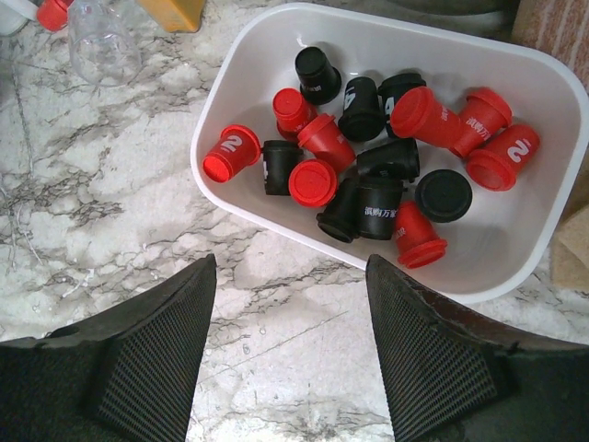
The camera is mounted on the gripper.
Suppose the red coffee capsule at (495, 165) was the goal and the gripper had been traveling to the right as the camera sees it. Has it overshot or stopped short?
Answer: stopped short
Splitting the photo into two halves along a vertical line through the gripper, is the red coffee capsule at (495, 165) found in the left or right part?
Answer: right
